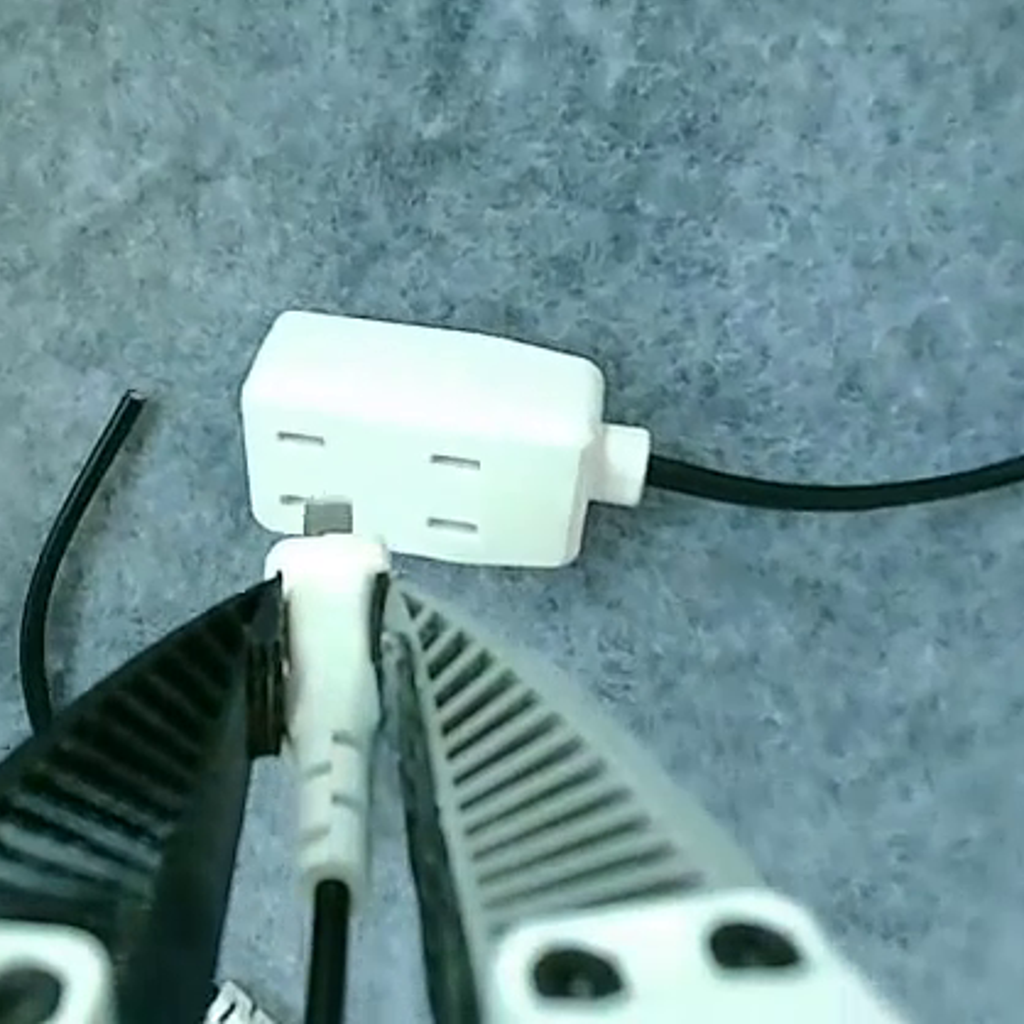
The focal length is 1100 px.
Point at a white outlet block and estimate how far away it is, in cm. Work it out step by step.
Location: (422, 447)
Edge pixels: (240, 415), (645, 473)
Size in pixels = sqrt((645 - 240)**2 + (473 - 415)**2) = 409 px
Physical size ~ 5.4 cm
Distance from the camera = focal length * physical size / size in pixels = 1100 * 5.4 / 409 = 14.5 cm
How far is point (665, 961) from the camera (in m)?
0.072
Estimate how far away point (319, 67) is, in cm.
16.6
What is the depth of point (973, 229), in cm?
15.2
